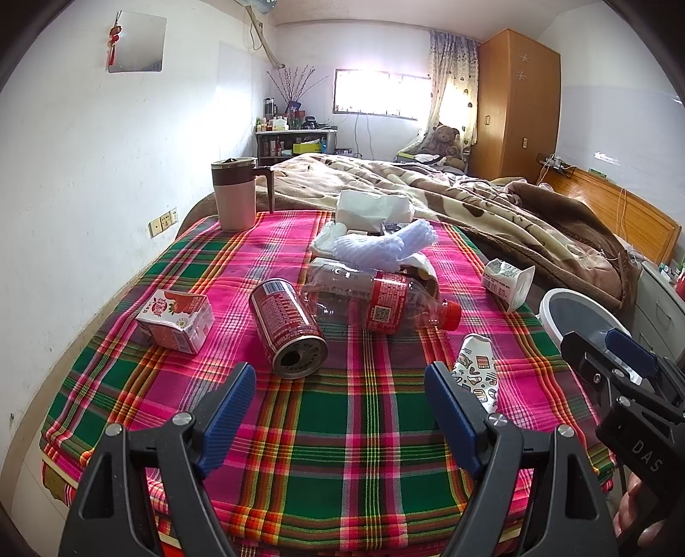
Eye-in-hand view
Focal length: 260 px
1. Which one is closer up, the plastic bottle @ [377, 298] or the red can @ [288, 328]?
Closer: the red can
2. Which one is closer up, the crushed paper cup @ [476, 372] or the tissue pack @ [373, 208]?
Closer: the crushed paper cup
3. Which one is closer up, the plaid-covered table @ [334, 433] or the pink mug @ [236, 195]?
Closer: the plaid-covered table
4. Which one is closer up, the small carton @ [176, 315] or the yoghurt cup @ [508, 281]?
Closer: the small carton
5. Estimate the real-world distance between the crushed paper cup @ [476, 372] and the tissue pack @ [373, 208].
It comes to 34.1 centimetres.
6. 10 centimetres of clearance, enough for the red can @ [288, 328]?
yes
